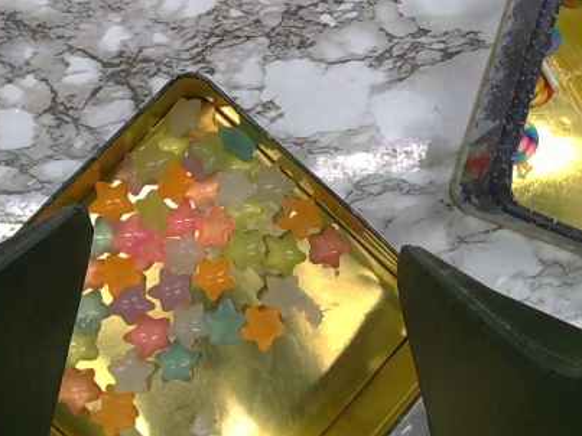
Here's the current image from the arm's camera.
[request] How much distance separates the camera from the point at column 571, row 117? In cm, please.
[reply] 31.3 centimeters
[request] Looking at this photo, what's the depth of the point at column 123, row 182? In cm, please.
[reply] 27.1 centimeters
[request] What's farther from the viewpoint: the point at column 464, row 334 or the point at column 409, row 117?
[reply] The point at column 409, row 117
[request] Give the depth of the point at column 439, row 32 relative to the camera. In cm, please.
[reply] 30.8 centimeters
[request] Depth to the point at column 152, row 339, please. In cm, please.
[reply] 28.1 centimeters
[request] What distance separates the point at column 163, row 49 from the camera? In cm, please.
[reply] 28.6 centimeters
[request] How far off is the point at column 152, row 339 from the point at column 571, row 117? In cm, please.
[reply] 25.2 centimeters
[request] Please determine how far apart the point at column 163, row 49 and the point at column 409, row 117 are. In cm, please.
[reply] 13.5 centimeters
